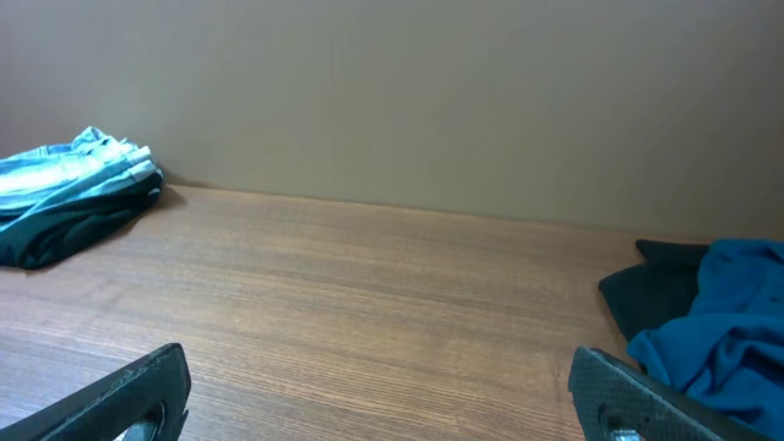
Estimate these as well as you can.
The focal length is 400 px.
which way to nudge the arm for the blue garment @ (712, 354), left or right Right.
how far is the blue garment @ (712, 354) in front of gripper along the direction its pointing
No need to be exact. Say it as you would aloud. One hundred forty-one millimetres.
